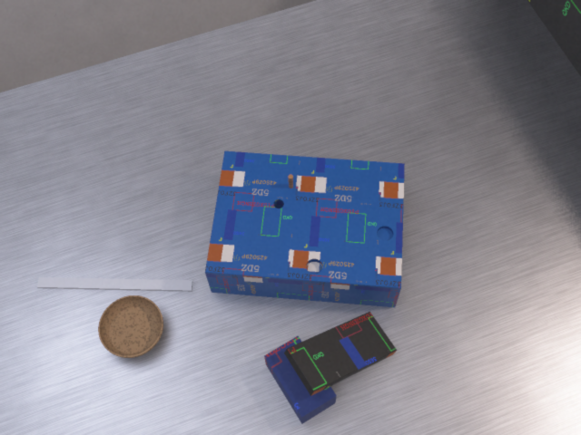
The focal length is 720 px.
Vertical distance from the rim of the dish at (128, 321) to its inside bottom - 0.5 in
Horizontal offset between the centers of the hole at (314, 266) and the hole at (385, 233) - 2.9 in
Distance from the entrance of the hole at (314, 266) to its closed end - 0.3 in
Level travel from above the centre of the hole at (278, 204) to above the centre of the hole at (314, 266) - 2.9 in
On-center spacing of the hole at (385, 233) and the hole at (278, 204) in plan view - 4.2 in
